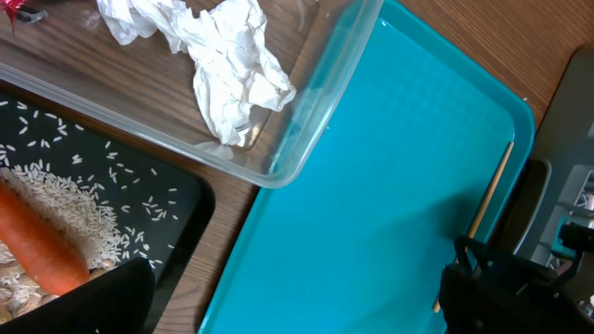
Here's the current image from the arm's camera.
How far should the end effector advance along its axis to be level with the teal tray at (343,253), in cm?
18.9 centimeters.
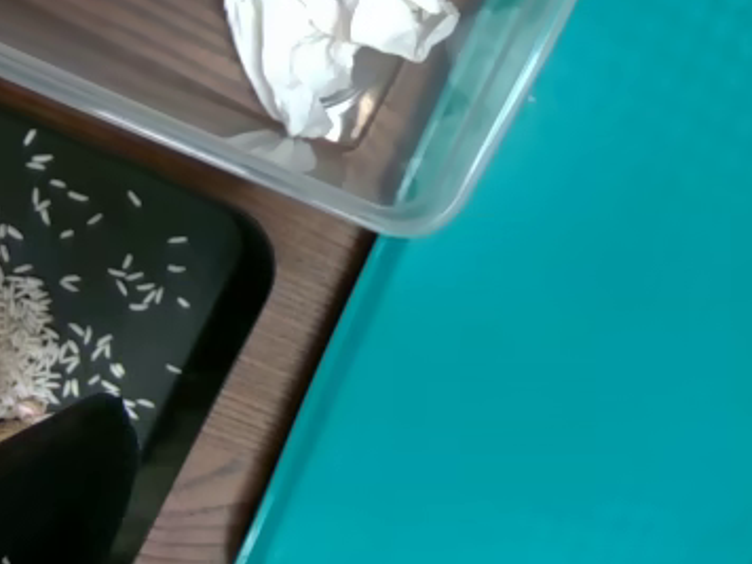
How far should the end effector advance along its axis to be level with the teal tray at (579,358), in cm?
19.4 centimeters.
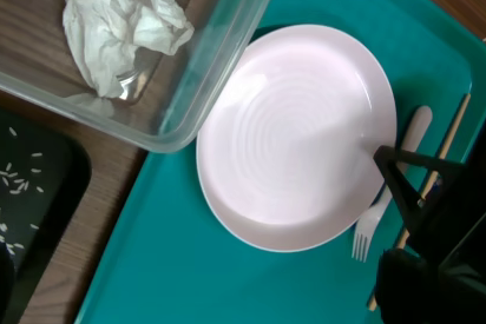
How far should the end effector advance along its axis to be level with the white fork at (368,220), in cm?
21.7 centimeters.
